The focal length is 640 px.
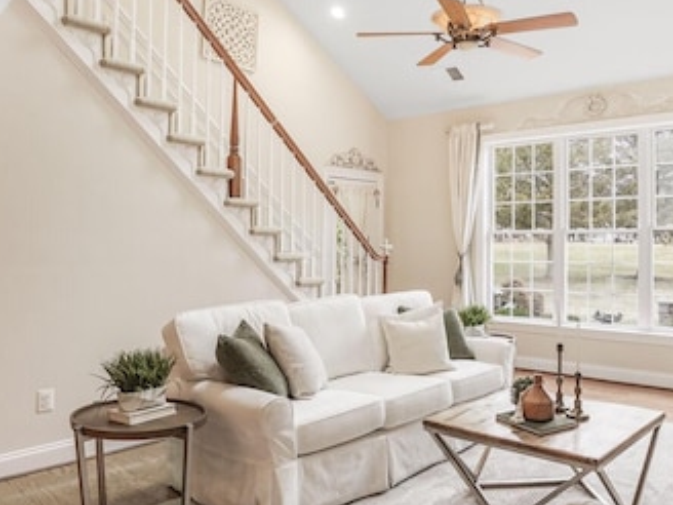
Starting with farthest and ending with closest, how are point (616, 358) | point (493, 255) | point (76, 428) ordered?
point (493, 255) → point (616, 358) → point (76, 428)

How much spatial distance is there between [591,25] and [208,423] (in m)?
4.44

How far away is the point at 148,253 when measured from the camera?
14.4ft

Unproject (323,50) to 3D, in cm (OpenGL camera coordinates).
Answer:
(-12, 223, -713)

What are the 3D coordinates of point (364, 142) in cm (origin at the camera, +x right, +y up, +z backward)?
(35, 129, -755)

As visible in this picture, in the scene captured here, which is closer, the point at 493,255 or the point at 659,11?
the point at 659,11

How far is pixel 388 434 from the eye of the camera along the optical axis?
11.2 feet

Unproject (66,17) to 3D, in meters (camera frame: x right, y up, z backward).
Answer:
(-1.57, 1.39, -4.01)

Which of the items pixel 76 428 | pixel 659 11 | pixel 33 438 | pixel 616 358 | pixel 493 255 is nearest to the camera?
pixel 76 428

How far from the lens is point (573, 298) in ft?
20.5

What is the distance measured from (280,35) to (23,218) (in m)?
3.69

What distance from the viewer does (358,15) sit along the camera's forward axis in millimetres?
6320

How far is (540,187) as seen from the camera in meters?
6.50

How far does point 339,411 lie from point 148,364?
921mm

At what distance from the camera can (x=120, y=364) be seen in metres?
2.91

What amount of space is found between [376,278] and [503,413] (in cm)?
306

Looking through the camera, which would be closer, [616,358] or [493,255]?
[616,358]

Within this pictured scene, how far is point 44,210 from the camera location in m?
3.99

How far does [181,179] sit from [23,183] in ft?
3.12

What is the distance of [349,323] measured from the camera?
13.5ft

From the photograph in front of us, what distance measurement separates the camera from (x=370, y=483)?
3318 millimetres

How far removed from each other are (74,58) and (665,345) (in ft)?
16.9

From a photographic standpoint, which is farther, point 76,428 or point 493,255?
point 493,255
